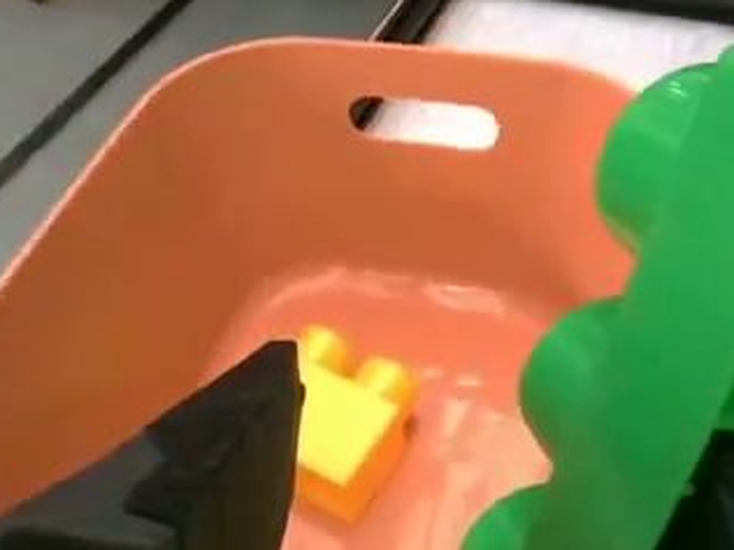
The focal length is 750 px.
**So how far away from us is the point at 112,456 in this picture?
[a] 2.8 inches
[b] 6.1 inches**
[a] 2.8 inches

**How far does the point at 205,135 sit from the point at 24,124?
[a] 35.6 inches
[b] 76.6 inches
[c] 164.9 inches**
[b] 76.6 inches

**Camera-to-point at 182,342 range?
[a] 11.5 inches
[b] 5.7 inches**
[a] 11.5 inches

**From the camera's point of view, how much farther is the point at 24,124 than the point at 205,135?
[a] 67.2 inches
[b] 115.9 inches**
[a] 67.2 inches

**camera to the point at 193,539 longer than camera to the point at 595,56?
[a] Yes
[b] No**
[b] No

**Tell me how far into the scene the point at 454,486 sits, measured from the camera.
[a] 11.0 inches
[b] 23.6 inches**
[a] 11.0 inches

